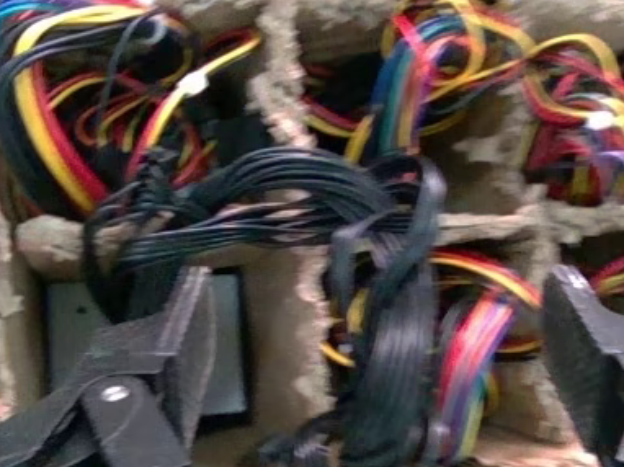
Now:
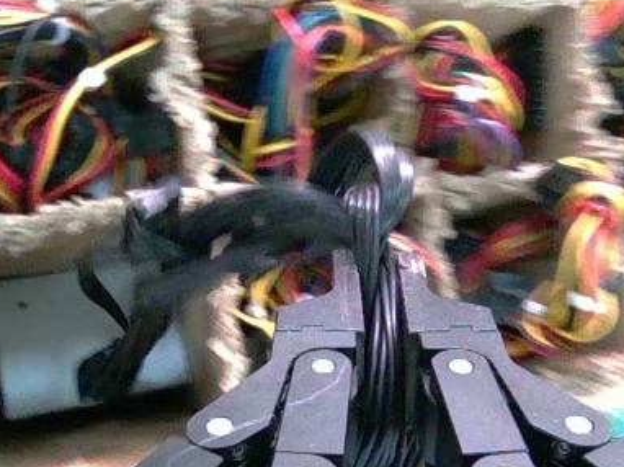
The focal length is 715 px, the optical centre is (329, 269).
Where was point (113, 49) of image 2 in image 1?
[208, 49]
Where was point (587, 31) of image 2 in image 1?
out of view
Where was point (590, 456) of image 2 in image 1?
on the gripper
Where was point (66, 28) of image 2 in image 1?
[162, 26]
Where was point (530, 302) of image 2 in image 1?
out of view
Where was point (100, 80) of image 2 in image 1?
[199, 87]
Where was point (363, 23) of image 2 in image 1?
[486, 35]
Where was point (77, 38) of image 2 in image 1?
[172, 36]
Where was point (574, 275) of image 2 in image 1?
out of view
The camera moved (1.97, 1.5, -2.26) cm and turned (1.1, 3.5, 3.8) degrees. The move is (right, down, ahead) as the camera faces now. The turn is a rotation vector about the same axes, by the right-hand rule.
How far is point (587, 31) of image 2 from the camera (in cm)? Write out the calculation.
Same point in image 1: out of view, so can't triangulate
Depth ~ 32.4 cm
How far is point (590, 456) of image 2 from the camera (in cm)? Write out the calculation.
Same point in image 1: it moves with the camera, so can't triangulate
Depth ~ 9.3 cm
